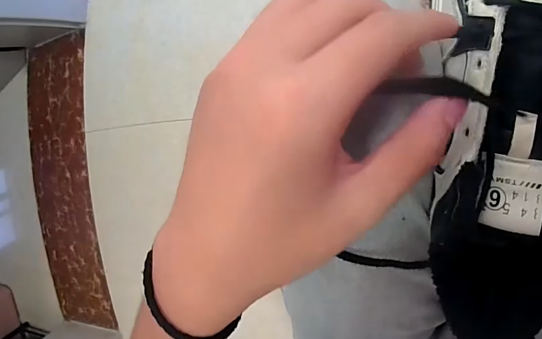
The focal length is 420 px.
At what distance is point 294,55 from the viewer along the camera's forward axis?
128mm

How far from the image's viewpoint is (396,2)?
0.193m

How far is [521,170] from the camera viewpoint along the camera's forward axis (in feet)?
0.580

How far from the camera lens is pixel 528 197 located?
175 millimetres

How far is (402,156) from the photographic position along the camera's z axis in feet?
0.468

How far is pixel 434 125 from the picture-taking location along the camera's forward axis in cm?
14.2

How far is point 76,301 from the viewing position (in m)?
1.142

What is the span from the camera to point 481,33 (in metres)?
0.156
